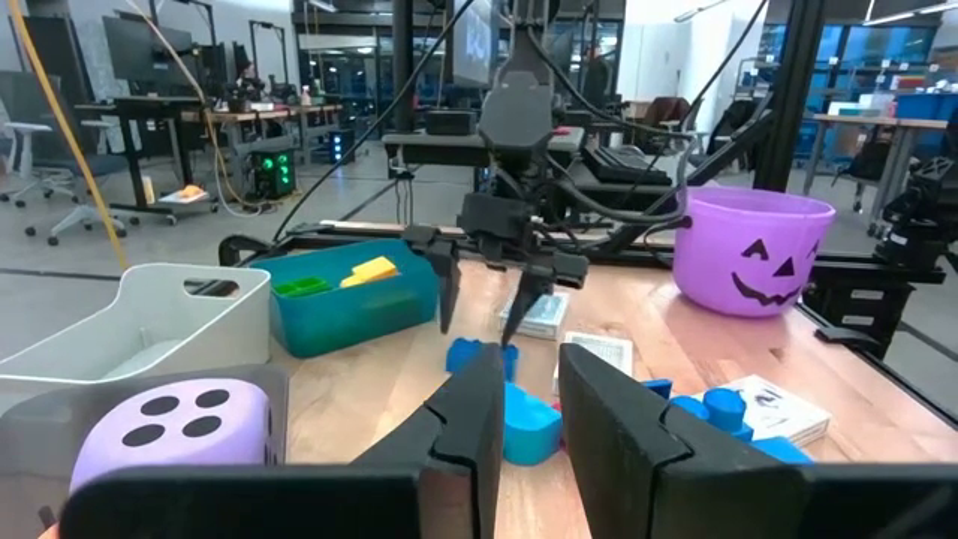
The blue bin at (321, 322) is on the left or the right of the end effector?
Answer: left
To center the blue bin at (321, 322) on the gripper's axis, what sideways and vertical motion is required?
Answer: left 0.162 m and down 0.141 m
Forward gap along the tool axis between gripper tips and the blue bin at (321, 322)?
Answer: 0.313 m
